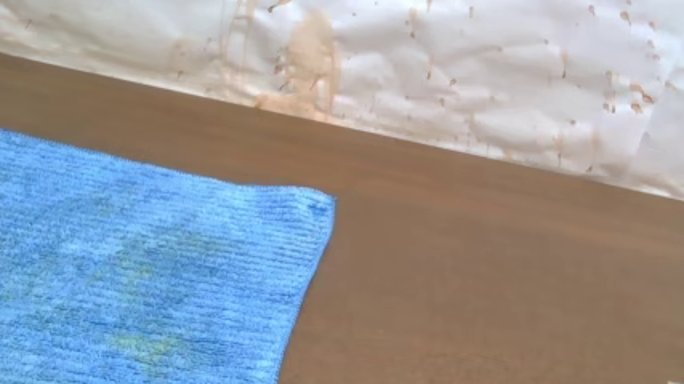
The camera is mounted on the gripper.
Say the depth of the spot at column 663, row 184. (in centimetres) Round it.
59 centimetres
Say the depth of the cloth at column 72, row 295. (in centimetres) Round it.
33 centimetres
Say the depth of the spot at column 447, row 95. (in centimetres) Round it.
59 centimetres
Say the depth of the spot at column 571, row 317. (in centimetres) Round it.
37 centimetres
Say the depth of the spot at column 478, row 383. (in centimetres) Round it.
31 centimetres
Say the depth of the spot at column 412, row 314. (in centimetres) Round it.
35 centimetres
